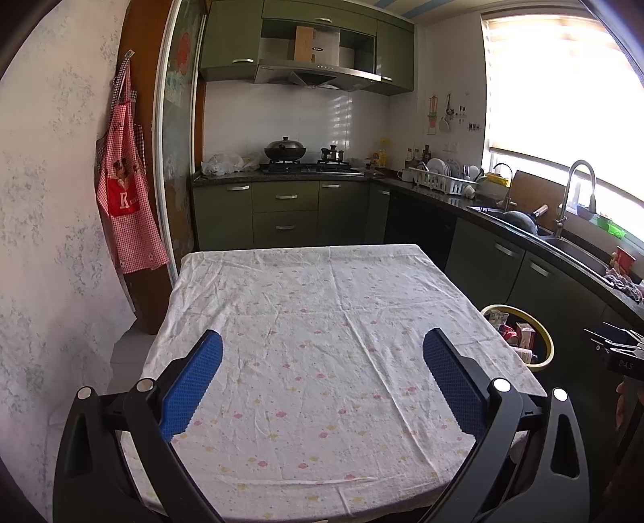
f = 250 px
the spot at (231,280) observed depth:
0.5 metres.
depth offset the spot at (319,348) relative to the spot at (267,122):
-1.5 metres.
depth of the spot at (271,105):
1.7 metres.
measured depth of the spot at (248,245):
1.7 metres.
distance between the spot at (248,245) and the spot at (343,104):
1.5 metres.
